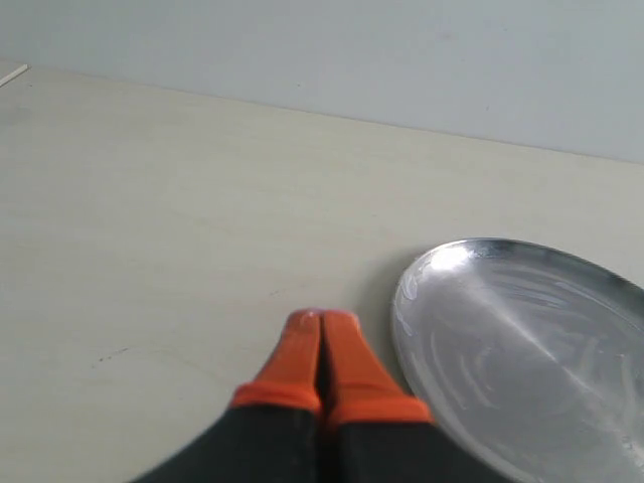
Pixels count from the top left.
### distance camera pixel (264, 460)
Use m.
0.062

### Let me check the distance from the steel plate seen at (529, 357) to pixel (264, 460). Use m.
0.311

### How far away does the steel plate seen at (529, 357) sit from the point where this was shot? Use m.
0.330

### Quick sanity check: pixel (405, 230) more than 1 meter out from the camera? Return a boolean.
false

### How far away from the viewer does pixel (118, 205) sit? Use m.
0.405

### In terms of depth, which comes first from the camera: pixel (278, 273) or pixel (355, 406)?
pixel (355, 406)

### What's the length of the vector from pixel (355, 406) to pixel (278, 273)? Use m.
0.296

